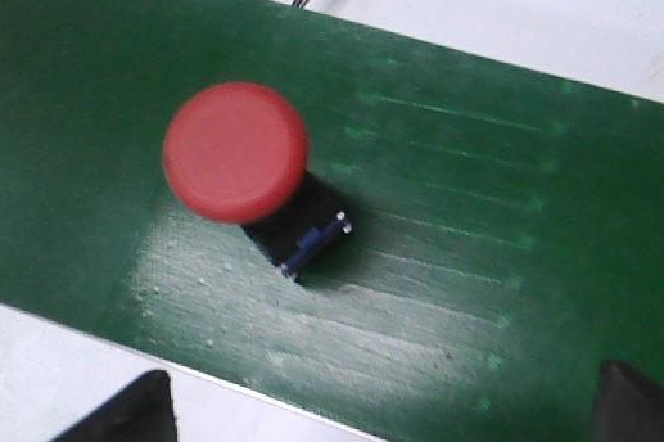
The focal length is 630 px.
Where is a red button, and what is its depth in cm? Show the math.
Position in the image: (236, 148)
Edges: (184, 203), (286, 102)
Size in the image = √((286 − 184)² + (203 − 102)²) = 144 px
True size ≈ 3.7 cm
Depth = focal length × true size / size in the image = 630 × 3.7 / 144 = 16.2 cm
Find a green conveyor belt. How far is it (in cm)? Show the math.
Position in the image: (556, 225)
Edges: (333, 417), (429, 45)
Size in the image = √((429 − 333)² + (417 − 45)²) = 384 px
True size ≈ 14.4 cm
Depth = focal length × true size / size in the image = 630 × 14.4 / 384 = 23.6 cm
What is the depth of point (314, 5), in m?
0.334
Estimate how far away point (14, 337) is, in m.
0.304
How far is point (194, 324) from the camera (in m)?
0.228
